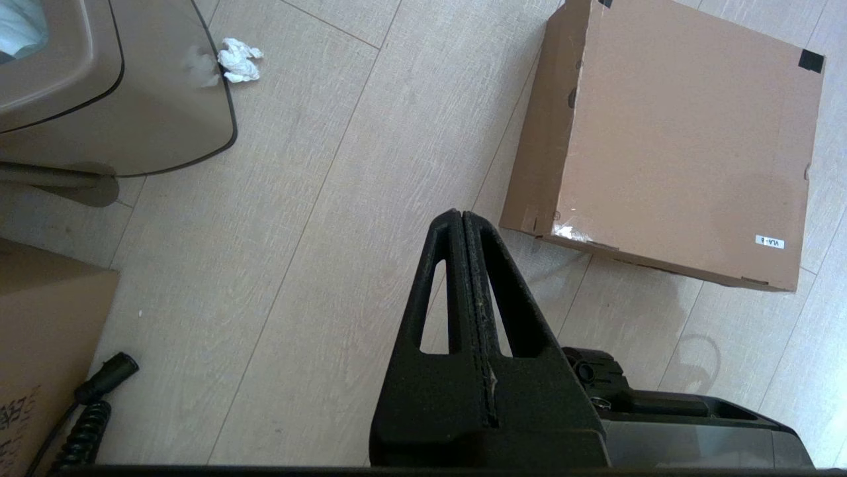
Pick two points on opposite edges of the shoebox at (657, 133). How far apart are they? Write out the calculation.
Actual size ≈ 37.6 cm
Endpoints: (529, 103), (809, 169)
Apparent size = √((809 − 529)² + (169 − 103)²) = 288 px
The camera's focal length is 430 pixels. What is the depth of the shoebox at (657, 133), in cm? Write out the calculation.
Distance = focal length × actual size ÷ apparent size = 430 × 37.6 ÷ 288 = 56.1 cm
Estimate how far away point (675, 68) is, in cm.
53.1
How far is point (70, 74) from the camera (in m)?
0.254
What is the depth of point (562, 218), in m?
0.489
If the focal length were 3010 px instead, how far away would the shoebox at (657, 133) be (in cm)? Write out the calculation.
Distance = focal length × actual size ÷ apparent size = 3010 × 37.6 ÷ 288 = 393.0 cm
